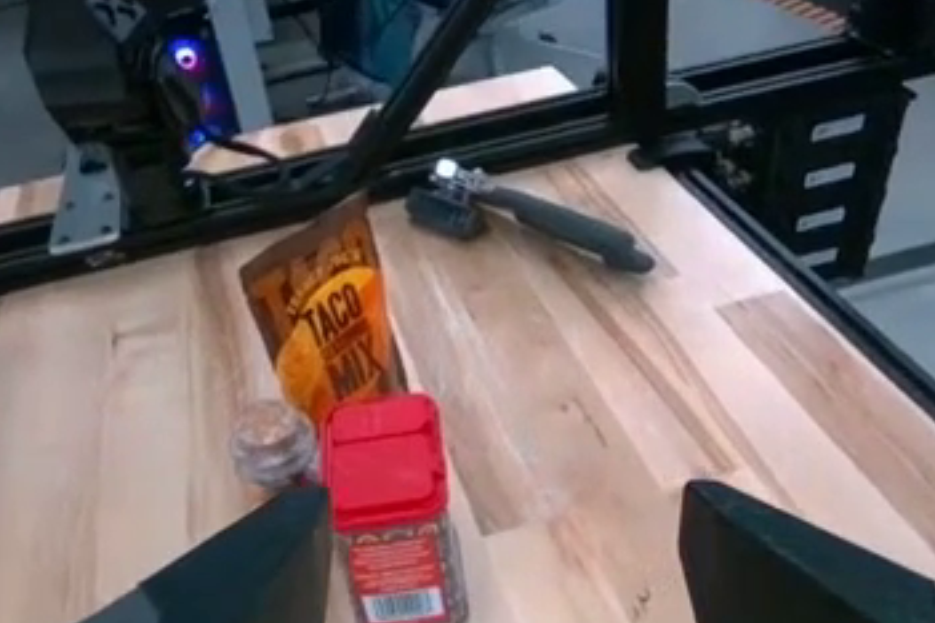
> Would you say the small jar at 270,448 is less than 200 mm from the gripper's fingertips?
no
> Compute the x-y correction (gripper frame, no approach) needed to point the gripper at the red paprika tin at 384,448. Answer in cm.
left: 3.2 cm and down: 8.3 cm
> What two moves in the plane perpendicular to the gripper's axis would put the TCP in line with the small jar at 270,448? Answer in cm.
left: 8.5 cm and down: 10.3 cm
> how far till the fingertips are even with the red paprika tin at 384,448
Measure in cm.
20.5 cm
